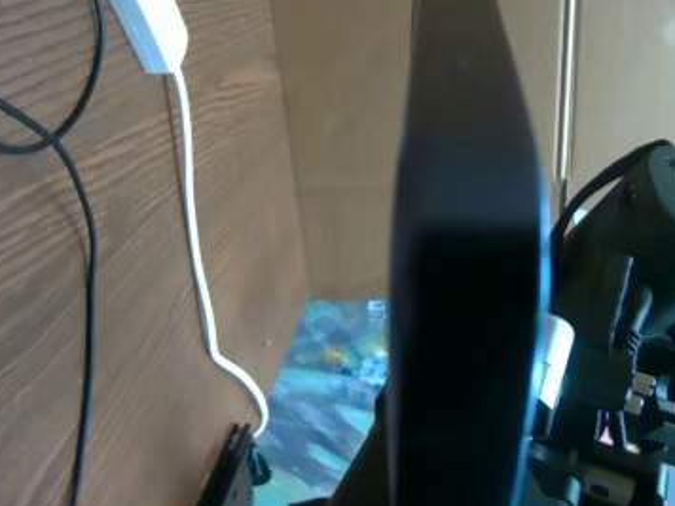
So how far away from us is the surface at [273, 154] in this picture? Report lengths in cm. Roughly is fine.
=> 89 cm
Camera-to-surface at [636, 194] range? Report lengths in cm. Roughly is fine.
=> 22 cm
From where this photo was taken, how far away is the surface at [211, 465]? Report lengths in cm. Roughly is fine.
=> 66 cm
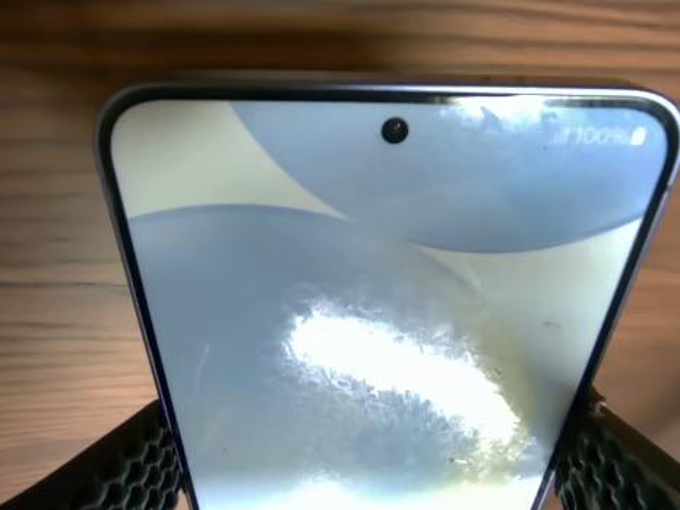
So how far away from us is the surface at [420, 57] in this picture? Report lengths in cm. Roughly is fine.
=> 11 cm
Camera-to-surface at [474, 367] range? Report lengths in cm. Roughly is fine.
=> 7 cm
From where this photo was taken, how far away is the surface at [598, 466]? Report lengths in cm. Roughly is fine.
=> 8 cm
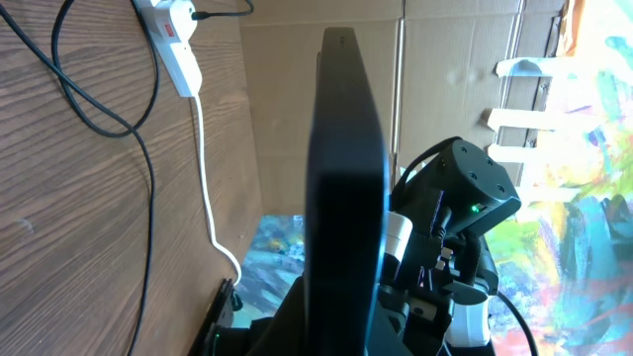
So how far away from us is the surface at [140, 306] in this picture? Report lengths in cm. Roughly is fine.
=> 42 cm
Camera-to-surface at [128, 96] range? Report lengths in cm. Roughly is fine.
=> 40 cm
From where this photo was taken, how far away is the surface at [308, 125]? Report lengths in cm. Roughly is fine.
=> 95 cm
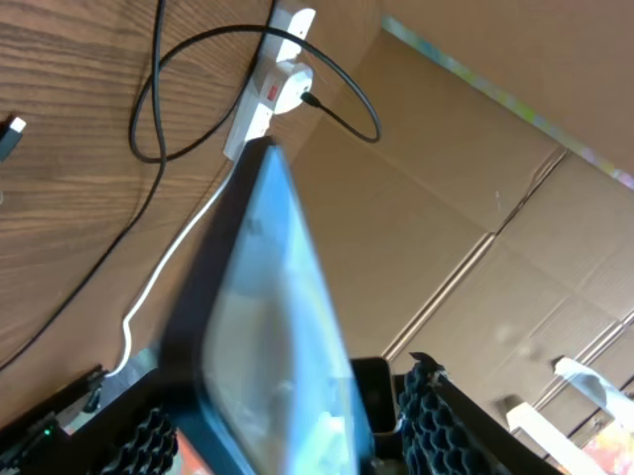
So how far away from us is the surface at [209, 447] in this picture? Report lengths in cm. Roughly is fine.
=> 6 cm
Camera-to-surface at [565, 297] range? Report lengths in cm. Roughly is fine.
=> 91 cm
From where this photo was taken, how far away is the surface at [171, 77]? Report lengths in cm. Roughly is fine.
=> 35 cm
